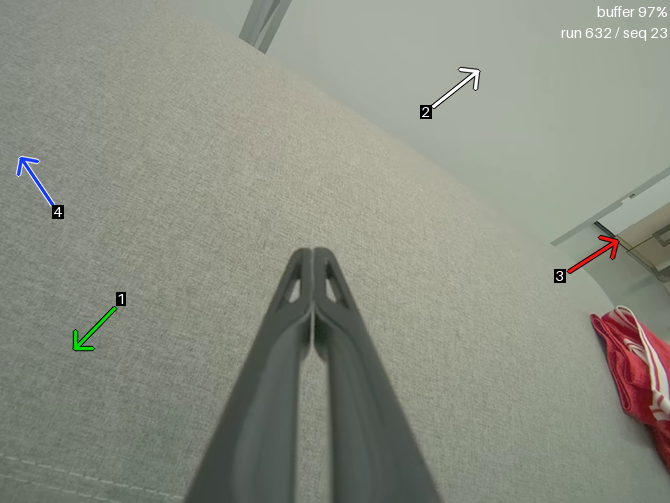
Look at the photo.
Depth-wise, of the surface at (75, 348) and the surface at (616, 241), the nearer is the surface at (75, 348).
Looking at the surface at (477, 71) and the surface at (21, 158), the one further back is the surface at (477, 71).
